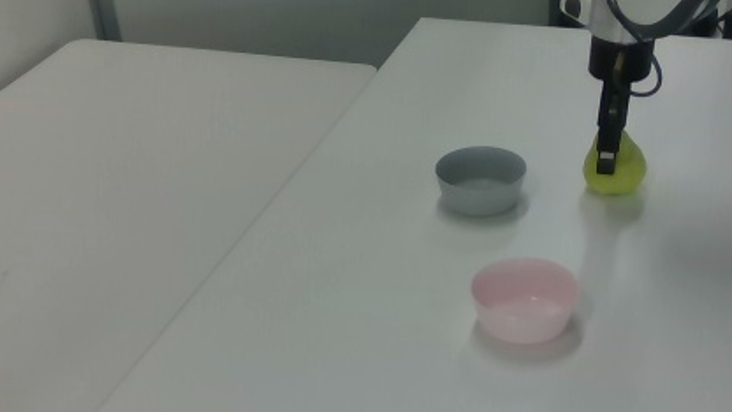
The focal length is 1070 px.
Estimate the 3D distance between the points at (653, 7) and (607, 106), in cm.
21.5
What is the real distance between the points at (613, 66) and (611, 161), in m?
0.12
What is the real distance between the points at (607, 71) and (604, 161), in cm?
11.7
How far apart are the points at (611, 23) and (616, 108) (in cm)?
10.2
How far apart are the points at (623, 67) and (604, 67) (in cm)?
2.3
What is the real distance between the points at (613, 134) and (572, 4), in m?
0.16
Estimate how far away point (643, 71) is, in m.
1.28
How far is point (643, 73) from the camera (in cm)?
128.1
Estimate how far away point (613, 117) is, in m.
1.28
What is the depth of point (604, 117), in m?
1.28
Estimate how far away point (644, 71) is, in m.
1.28
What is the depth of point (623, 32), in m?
1.24
